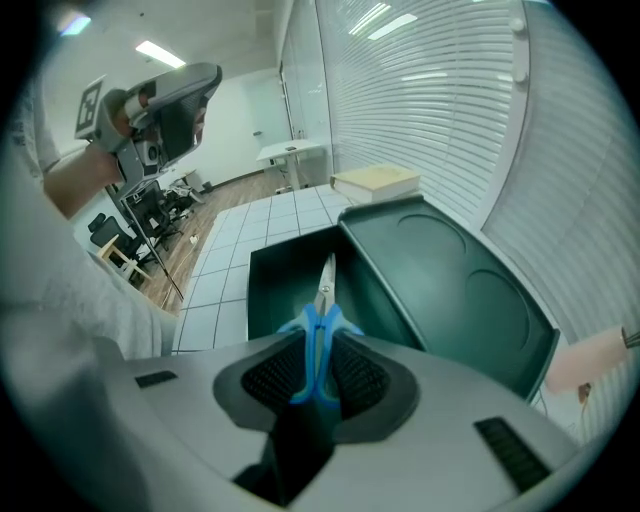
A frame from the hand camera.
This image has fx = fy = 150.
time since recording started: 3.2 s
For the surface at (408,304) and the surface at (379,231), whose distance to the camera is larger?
surface at (379,231)
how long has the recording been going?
3.2 s
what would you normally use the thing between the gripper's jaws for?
it's used for cutting things like paper or string.
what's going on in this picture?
a gripper is holding a pair of scissors over an open box on a tiled table in a room with window blinds.
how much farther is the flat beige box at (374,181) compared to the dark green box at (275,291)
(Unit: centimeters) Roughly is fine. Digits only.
12
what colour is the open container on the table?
dark green
